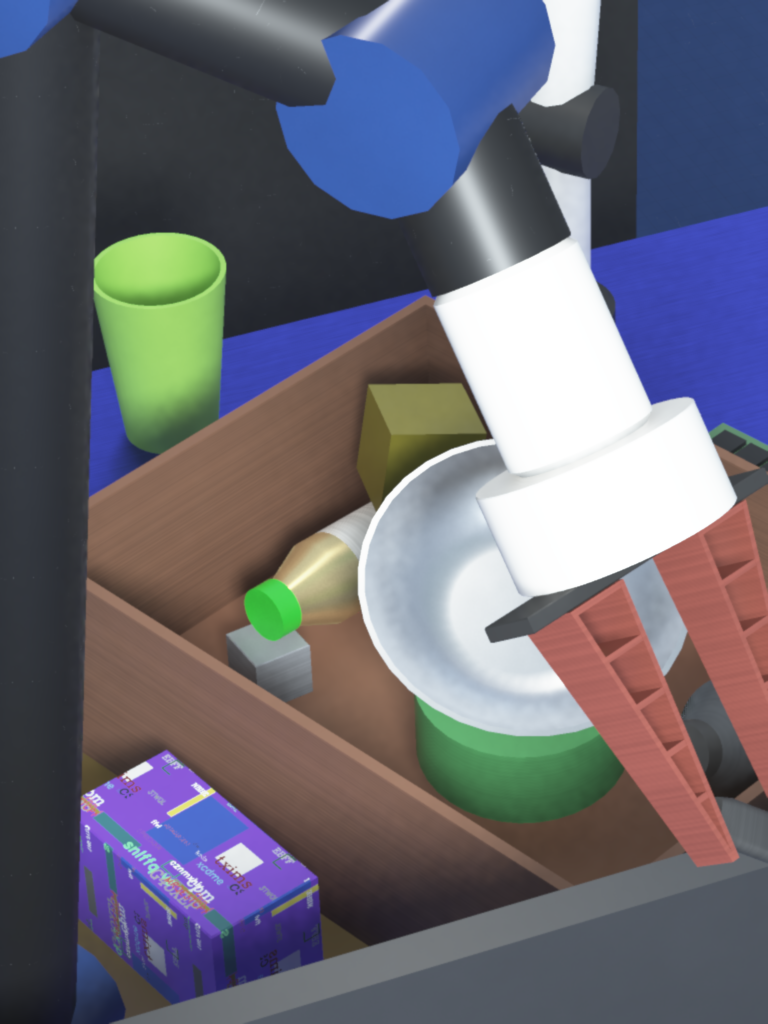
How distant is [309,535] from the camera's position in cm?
191.1

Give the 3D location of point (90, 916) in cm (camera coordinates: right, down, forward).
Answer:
(-14.4, 19.8, 168.2)

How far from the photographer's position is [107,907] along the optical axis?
166.0 cm

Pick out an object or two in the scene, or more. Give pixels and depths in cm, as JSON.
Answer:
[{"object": "box", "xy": [191, 885], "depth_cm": 160.4}, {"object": "cube", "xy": [411, 431], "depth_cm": 179.4}]

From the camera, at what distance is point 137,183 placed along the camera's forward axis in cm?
233.5

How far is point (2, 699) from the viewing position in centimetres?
131.1

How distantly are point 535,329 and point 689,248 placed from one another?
102.3 centimetres

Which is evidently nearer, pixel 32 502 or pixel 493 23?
pixel 493 23

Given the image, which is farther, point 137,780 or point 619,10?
point 619,10

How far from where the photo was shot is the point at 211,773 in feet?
5.598

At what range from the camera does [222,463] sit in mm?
1828

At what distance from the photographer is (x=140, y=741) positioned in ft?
5.722

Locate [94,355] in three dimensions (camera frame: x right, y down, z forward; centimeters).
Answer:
(-20.3, -11.0, 240.3)

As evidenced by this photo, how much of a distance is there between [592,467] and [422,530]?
1.920ft

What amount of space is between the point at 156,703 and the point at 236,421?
0.602ft

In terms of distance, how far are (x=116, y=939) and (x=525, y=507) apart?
587mm

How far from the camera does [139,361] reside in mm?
1955
